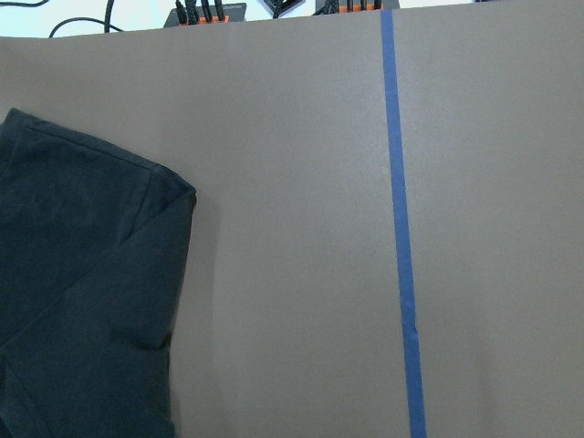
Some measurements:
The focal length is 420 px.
What's the range from the camera to point (542, 411), in metres? Digits only. -> 0.261
is the camera less than 0.4 m away from point (50, 302)
Answer yes or no. -> Yes
Is point (567, 262) nearer to the point the photo was taken from than point (536, 36)? Answer yes or no. -> Yes
Point (356, 247) is how far from the camera, in metres? Digits only. -> 0.306
